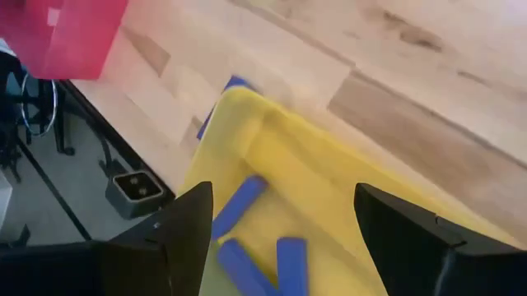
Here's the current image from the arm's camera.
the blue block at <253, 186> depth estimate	9.9 in
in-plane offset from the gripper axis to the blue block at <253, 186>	left: 1.0 in, down: 2.6 in
